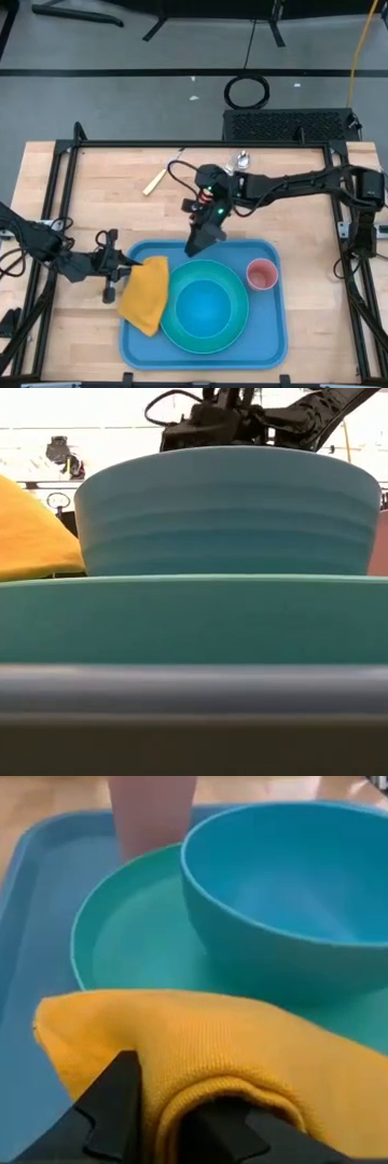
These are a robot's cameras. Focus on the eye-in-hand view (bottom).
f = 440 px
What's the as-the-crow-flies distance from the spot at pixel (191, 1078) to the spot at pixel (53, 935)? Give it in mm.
273 mm
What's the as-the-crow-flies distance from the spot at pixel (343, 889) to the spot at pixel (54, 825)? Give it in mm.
274 mm
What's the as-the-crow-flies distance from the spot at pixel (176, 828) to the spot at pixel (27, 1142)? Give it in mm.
270 mm
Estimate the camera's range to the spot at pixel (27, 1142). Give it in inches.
8.1 in
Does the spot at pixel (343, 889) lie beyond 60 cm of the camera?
no
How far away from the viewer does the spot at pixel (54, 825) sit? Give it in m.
0.424 m
